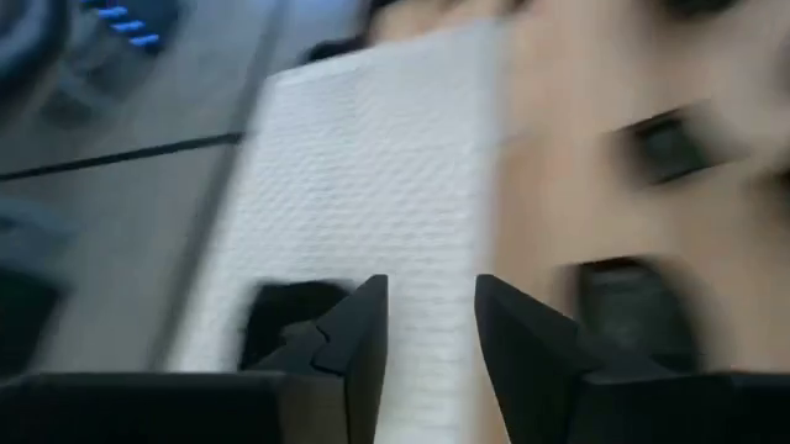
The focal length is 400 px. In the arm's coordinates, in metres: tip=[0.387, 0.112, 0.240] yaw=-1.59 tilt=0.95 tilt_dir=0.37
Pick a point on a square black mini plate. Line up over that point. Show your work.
Square black mini plate: pixel (668, 154)
Going straight down, the gripper lands at: (564, 391)
Gap right in the image ≈ 0.118 m
Gap up in the image ≈ 0.177 m
Image right, in the arm's axes = (cos(yaw), sin(yaw)) = (cos(-1.59), sin(-1.59)) = (-0.019, -1.000)
Image up, in the arm's axes = (-sin(yaw), cos(yaw)) = (1.000, -0.019)
Move = gap right * image right + gap up * image up = 0.118 * (-0.019, -1.000) + 0.177 * (1.000, -0.019) = (0.175, -0.121) m
Target = tip + move = (0.387, 0.112) + (0.175, -0.121) = (0.562, -0.009) m
Length of the move = sqrt(0.175^2 + (-0.121)^2) = 0.213 m
Already lined up (within 0.02 m)? 0.213 >= 0.02, so no
